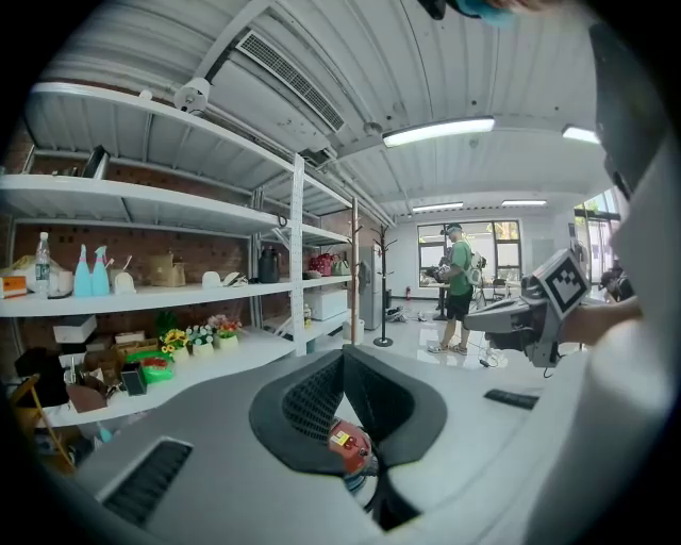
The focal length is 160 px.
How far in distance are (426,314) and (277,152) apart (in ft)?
13.533

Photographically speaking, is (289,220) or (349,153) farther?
(349,153)

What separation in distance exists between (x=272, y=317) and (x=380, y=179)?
3.082 m

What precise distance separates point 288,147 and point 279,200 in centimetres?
67.9

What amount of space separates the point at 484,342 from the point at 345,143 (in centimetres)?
357.0

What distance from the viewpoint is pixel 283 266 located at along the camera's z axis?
69.81 inches

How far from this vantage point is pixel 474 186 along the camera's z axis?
8.715 feet

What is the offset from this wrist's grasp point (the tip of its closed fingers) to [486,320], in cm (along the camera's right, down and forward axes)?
(20.1, 1.8, 7.2)

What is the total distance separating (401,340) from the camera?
7.544 ft

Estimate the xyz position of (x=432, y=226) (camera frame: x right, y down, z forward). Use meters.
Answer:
(3.022, -1.563, 4.928)

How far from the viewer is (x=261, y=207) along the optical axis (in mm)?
1389

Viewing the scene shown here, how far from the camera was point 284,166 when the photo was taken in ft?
3.073

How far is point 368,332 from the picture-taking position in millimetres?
2637

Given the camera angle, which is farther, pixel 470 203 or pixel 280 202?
pixel 470 203

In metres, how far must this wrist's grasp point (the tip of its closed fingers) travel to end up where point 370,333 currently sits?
2.706

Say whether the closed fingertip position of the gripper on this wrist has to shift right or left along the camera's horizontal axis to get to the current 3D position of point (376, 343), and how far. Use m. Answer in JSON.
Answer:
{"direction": "right", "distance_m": 0.470}

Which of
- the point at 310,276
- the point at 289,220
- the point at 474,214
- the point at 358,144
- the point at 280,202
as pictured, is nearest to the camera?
the point at 289,220

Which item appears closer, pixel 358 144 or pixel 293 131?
pixel 293 131

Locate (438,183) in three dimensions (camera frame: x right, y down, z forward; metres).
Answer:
(2.064, -1.919, 2.912)

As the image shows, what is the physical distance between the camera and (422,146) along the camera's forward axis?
1.868 metres

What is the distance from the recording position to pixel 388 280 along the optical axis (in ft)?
17.724

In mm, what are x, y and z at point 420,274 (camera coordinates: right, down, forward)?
(2614, 66, 5107)

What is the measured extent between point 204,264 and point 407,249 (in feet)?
17.423

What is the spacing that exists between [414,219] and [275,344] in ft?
17.966

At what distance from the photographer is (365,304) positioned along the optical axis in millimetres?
2691

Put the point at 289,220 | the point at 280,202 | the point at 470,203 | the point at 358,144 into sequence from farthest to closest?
the point at 470,203
the point at 358,144
the point at 280,202
the point at 289,220

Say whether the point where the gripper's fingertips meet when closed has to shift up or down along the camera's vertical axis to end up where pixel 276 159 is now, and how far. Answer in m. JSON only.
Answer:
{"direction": "up", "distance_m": 0.786}
